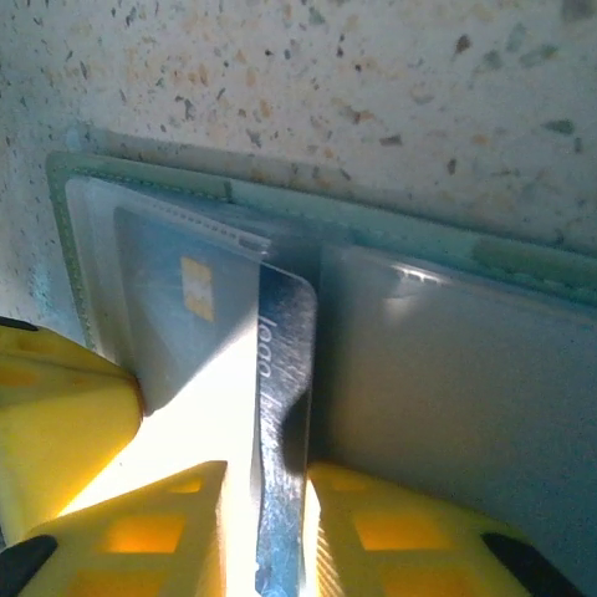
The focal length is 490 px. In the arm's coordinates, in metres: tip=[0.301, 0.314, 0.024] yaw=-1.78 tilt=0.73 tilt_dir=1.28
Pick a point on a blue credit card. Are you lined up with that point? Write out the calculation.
Blue credit card: at (284, 373)
Going straight down, the gripper lands at: (265, 484)
Offset right in the image: about 0.005 m
Offset up in the image: about 0.028 m
Image right, in the arm's axes = (cos(yaw), sin(yaw)) = (cos(-1.78), sin(-1.78)) = (-0.208, -0.978)
Image up, in the arm's axes = (-sin(yaw), cos(yaw)) = (0.978, -0.208)
Move = offset right * image right + offset up * image up = 0.005 * (-0.208, -0.978) + 0.028 * (0.978, -0.208) = (0.026, -0.011) m
Target = tip + move = (0.301, 0.314) + (0.026, -0.011) = (0.327, 0.303) m
Length of the move = sqrt(0.026^2 + (-0.011)^2) = 0.028 m
Lined up (within 0.02 m)? 0.028 >= 0.02, so no
